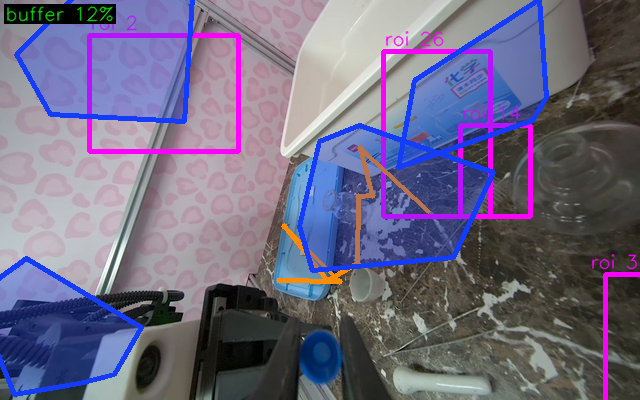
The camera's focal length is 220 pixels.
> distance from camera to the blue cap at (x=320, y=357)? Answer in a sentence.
The scene depth at the blue cap at (x=320, y=357) is 8.6 cm.
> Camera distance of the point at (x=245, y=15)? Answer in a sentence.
Looking through the camera, the point at (x=245, y=15) is about 69.4 cm away.
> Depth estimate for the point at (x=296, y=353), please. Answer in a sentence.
The camera's distance to the point at (x=296, y=353) comes out to 7.6 cm.
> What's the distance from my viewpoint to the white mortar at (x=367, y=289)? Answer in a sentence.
The range from the camera to the white mortar at (x=367, y=289) is 32.4 cm.
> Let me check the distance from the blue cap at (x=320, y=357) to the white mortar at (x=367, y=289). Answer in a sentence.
The 3D distance between the blue cap at (x=320, y=357) and the white mortar at (x=367, y=289) comes to 25.7 cm.
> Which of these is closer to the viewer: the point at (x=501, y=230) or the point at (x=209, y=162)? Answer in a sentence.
Of the two, the point at (x=501, y=230) and the point at (x=209, y=162), the one nearest the camera is the point at (x=501, y=230).
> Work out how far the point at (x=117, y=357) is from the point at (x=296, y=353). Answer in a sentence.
Measured in 3D, the distance from the point at (x=117, y=357) to the point at (x=296, y=353) is 9.5 cm.
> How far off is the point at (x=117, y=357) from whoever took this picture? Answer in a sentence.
The camera's distance to the point at (x=117, y=357) comes out to 10.6 cm.
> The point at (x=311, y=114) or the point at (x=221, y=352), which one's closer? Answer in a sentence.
Checking the point at (x=221, y=352) against the point at (x=311, y=114), the one with less depth is the point at (x=221, y=352).
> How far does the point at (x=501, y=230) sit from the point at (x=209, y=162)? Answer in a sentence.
The real-world distance between the point at (x=209, y=162) and the point at (x=501, y=230) is approximately 76.5 cm.
